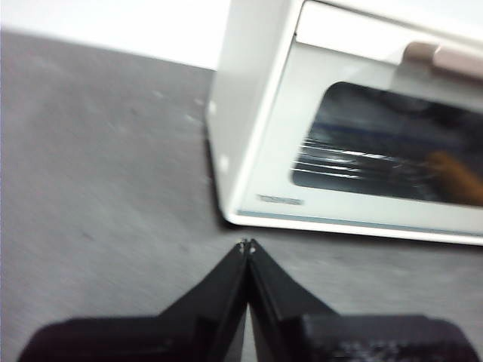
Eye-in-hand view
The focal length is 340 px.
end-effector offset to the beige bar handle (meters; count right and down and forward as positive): 0.11, -0.07, 0.10
